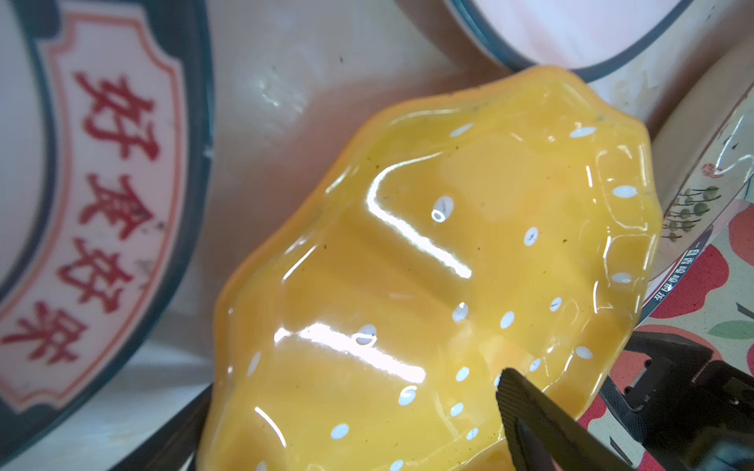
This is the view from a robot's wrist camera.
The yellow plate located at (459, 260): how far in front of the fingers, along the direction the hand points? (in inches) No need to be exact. 1 inch
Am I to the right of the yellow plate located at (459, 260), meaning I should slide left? No
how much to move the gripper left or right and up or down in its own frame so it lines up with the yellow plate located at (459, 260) Right by 3.5 cm and up by 3.2 cm
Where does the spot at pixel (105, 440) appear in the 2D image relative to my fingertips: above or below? Below
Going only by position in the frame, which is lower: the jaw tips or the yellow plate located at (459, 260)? The jaw tips
